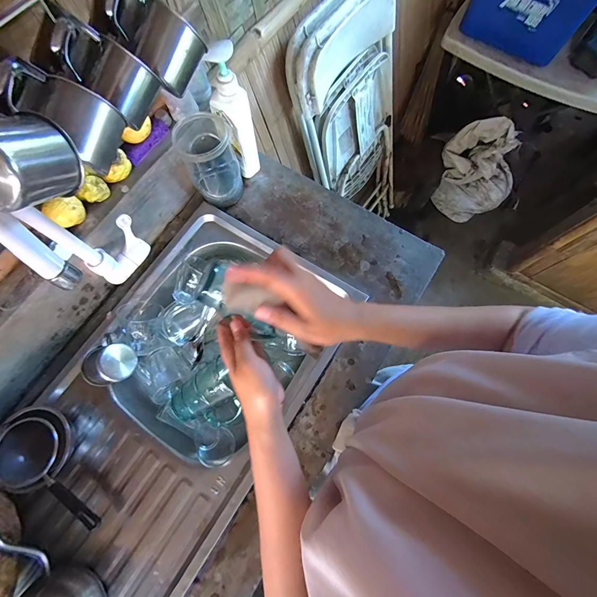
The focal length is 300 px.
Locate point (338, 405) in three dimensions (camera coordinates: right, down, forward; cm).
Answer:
(6.9, 18.4, 51.4)

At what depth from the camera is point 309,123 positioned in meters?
0.835

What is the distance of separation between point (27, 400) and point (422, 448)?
0.684m

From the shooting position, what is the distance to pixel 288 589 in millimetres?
287

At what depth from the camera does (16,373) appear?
1.703 feet

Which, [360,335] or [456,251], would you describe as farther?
[456,251]

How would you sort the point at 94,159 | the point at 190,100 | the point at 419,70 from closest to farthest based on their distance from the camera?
the point at 94,159
the point at 190,100
the point at 419,70

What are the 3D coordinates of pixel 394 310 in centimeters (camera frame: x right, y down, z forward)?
(11.7, 1.5, 36.3)

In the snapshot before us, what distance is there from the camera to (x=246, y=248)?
61.6 centimetres

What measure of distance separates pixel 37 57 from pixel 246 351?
0.365 meters

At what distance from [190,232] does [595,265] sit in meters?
1.438

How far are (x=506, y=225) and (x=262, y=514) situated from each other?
1.667m

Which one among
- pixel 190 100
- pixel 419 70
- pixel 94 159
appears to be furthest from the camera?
pixel 419 70

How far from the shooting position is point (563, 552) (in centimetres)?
13.3

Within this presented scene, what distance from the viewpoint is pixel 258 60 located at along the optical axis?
702mm

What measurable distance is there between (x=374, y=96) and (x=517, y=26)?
1.941 feet

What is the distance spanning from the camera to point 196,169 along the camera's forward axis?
1.820ft

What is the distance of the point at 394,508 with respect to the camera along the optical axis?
0.200 metres

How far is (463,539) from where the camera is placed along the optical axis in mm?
164

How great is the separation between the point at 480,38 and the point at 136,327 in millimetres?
1563

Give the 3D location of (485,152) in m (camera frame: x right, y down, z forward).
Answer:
(0.843, -0.657, 1.345)

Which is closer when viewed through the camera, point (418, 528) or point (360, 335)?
point (418, 528)

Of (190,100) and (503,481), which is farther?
(190,100)
